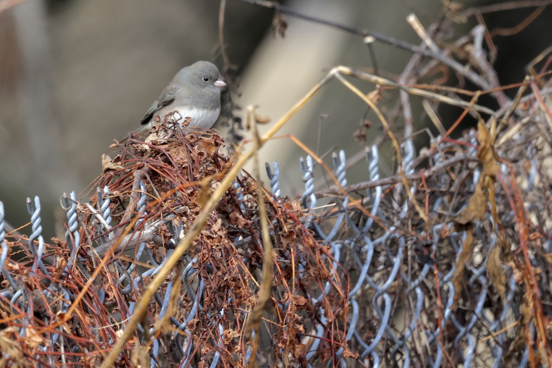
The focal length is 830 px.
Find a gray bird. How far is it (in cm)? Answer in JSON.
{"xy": [191, 96], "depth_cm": 87.0}
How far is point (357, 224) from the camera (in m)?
0.63
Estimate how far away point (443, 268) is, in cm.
64.7
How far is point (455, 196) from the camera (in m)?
0.66
